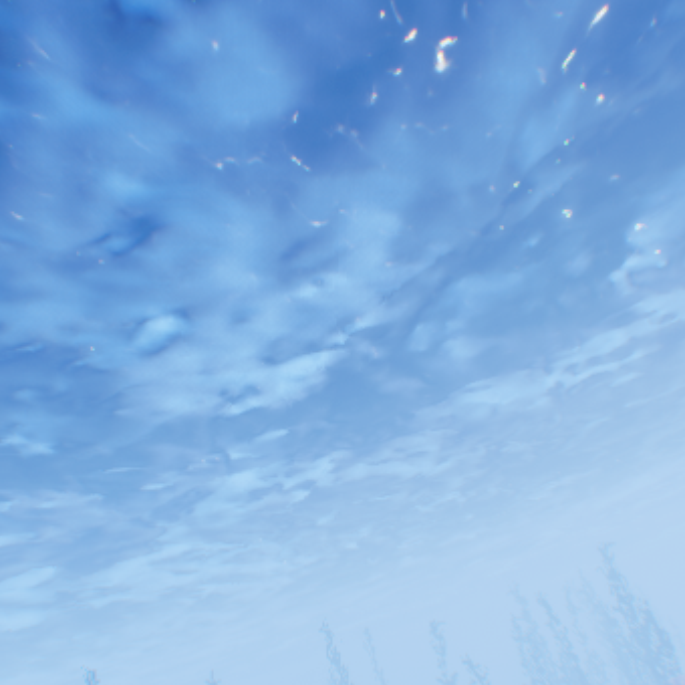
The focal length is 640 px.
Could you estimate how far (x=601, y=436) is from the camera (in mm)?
31555

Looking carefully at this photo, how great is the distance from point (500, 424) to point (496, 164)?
1482cm

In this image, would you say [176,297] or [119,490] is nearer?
[176,297]

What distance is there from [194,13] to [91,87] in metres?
1.73

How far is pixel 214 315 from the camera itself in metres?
14.2

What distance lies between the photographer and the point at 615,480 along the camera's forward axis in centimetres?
4156

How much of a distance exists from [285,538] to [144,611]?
11391mm

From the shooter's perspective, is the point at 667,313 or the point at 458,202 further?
the point at 667,313

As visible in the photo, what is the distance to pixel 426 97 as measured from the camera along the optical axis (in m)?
11.1

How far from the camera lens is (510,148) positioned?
12724 mm

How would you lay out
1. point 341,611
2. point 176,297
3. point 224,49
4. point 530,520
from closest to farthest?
point 224,49
point 176,297
point 530,520
point 341,611

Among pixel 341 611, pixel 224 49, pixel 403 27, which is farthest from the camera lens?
pixel 341 611

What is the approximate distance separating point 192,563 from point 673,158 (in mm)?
25512

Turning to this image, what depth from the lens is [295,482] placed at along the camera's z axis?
24.6 metres

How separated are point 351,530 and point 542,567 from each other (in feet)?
153

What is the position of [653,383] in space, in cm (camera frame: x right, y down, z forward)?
(1278, 186, 2703)

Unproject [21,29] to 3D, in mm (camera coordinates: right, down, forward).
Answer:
(-3949, -3772, 8273)

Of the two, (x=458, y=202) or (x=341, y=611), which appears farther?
(x=341, y=611)

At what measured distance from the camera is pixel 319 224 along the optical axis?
1283 centimetres

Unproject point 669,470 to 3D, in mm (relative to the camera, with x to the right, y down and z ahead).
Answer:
(22136, 8892, 43809)

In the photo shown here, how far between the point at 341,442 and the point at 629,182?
12.1 meters

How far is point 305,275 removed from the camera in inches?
551

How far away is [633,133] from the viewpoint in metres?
13.5
